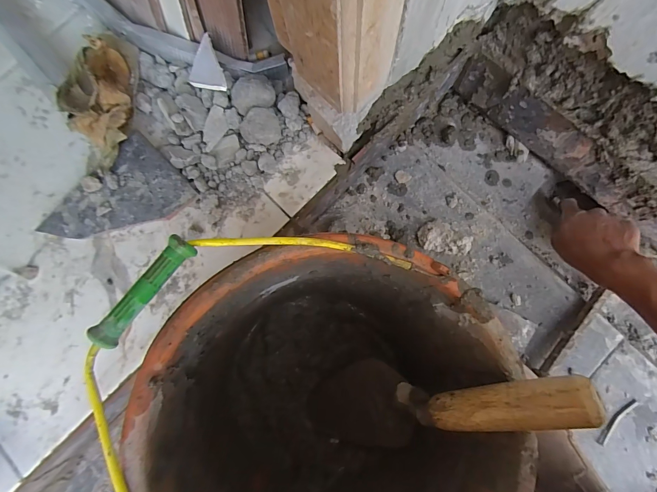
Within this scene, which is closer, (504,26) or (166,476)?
(166,476)

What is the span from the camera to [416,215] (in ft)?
1.487

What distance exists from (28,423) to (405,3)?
52.6 centimetres

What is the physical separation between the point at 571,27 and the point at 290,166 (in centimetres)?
30.6

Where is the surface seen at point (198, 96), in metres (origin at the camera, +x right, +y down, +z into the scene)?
(-0.148, -0.171, 0.375)

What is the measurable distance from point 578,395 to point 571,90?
1.100 ft

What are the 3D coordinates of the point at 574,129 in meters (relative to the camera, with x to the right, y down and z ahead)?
(0.289, -0.137, 0.386)

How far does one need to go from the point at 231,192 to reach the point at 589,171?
448 mm

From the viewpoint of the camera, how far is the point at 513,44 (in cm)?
37.2

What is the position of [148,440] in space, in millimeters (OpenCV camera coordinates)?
(-110, 120, 202)

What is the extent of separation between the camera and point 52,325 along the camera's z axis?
0.364 metres

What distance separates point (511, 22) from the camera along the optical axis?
1.174 feet

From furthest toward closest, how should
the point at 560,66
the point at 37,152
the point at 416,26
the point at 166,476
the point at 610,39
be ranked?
the point at 37,152 → the point at 560,66 → the point at 610,39 → the point at 416,26 → the point at 166,476

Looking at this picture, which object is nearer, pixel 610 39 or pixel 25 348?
pixel 610 39

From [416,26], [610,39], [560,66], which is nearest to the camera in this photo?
[416,26]

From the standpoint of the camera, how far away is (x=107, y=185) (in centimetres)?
36.9

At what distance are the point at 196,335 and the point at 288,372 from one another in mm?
181

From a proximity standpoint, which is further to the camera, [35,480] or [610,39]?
[35,480]

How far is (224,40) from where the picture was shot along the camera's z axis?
37.7 cm

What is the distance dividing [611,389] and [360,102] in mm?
470

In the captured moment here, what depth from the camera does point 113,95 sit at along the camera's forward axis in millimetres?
344

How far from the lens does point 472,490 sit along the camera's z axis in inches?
10.67

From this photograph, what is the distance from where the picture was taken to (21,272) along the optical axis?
0.368m
